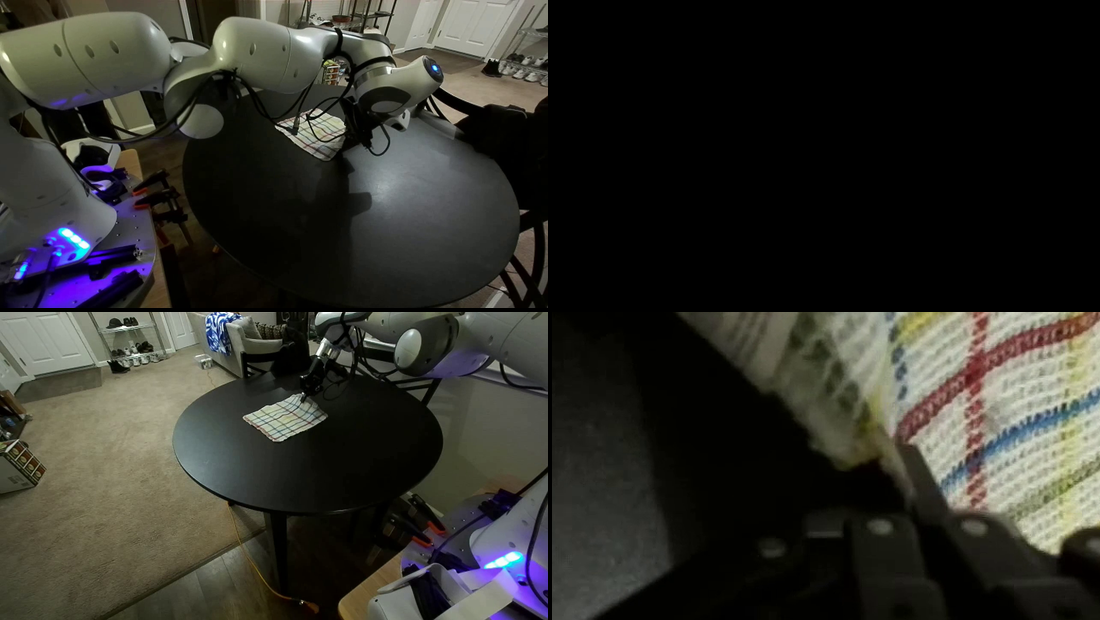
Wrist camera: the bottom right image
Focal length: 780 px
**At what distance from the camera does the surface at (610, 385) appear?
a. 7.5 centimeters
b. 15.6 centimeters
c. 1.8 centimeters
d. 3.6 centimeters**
b

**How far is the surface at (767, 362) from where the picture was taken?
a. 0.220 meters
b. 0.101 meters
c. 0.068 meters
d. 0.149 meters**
d

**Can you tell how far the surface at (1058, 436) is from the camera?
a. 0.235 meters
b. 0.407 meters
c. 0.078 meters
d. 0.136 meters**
a

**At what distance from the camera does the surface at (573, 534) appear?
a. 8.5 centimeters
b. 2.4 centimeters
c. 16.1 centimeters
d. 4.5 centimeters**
c

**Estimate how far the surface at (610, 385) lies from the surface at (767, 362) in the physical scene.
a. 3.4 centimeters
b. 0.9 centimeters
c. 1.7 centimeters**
a

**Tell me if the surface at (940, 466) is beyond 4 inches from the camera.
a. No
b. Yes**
b

